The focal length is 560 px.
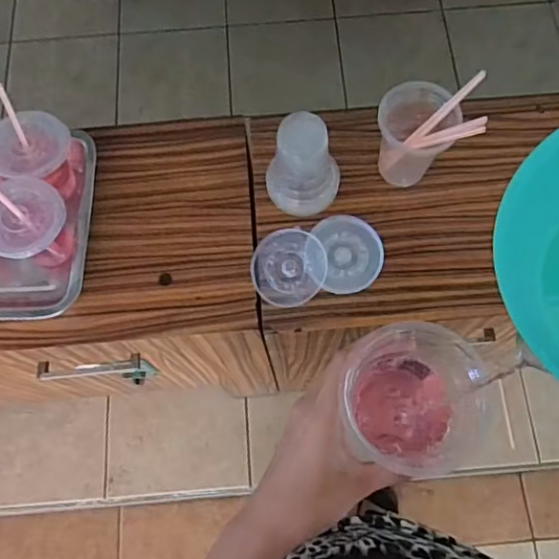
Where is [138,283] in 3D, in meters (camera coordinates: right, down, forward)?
(-0.169, 0.005, 0.682)

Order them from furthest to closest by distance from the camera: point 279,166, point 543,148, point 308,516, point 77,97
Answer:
point 77,97, point 279,166, point 308,516, point 543,148

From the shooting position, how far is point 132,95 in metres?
1.489

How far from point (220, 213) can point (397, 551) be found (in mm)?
453

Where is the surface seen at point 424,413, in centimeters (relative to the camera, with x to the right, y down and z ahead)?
(9.6, 8.8, 37.4)

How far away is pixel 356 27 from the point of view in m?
1.507

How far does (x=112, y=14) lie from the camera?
61.89 inches

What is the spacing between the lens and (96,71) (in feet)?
4.943

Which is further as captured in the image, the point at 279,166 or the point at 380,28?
the point at 380,28

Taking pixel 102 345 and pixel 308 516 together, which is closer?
pixel 308 516

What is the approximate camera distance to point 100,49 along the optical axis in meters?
1.536

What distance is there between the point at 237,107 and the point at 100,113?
1.172ft

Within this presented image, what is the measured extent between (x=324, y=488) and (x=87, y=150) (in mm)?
545

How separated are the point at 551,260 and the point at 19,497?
1252 millimetres

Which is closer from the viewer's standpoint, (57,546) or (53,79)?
(57,546)

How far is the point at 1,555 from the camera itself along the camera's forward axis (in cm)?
120.6

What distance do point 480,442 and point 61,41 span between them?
4.837 feet

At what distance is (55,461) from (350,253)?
85.7 centimetres

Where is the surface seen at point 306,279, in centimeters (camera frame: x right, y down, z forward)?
(3.2, -0.1, 66.7)

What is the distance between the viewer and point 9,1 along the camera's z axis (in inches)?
63.21

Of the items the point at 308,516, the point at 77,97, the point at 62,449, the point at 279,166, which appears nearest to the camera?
the point at 308,516

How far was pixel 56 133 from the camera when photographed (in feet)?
2.155

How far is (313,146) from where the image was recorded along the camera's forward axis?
62.0cm
